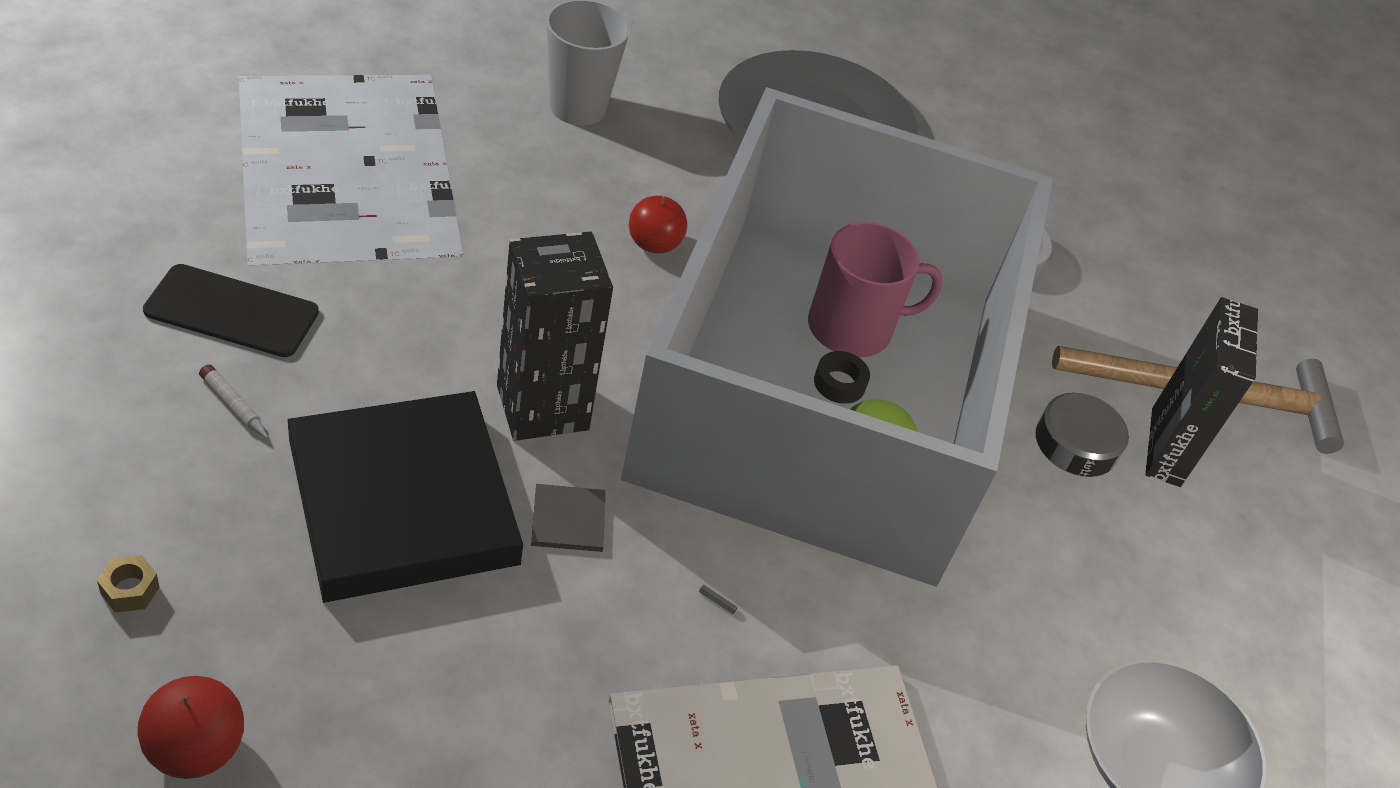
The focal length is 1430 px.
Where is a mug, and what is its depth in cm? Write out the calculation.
Pixel: (862, 303)
Edge pixels: (814, 335), (910, 242)
Size in pixels = √((910 - 814)² + (335 - 242)²) = 134 px
Actual size ≈ 13.2 cm
Depth = focal length · actual size / size in pixels = 1430 · 13.2 / 134 = 140.9 cm
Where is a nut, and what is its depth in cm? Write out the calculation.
Pixel: (123, 572)
Edge pixels: (99, 587), (157, 580)
Size in pixels = √((157 - 99)² + (587 - 580)²) = 58 px
Actual size ≈ 4.4 cm
Depth = focal length · actual size / size in pixels = 1430 · 4.4 / 58 = 108.5 cm
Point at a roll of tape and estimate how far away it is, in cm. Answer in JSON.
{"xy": [838, 387], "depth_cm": 139.2}
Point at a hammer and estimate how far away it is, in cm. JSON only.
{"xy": [1258, 394], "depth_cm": 148.4}
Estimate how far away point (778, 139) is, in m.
1.466
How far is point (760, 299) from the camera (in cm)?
148.1
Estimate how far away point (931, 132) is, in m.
1.722
